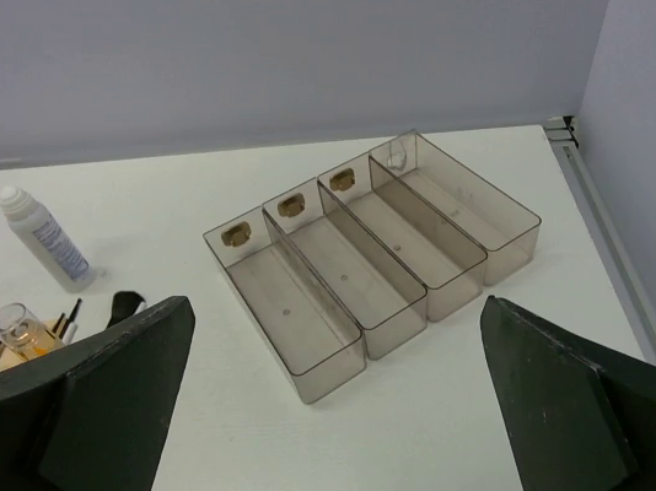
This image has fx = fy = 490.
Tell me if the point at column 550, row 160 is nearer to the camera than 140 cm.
yes

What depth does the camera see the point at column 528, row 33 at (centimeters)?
Looks like 66.2 cm.

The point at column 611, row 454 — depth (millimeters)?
I'd estimate 77 mm.

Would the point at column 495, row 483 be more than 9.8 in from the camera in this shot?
yes

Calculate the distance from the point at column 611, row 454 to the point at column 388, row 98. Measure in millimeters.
729 mm or so.

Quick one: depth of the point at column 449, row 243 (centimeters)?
Roughly 56.1 cm from the viewpoint.

